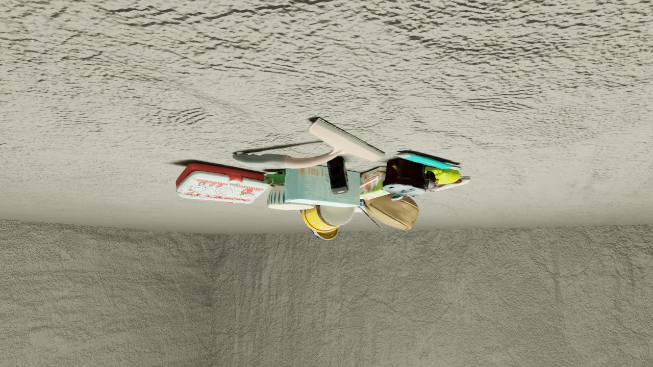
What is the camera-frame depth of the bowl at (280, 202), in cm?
112.9
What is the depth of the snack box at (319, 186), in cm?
97.9
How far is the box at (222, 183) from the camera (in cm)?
98.4
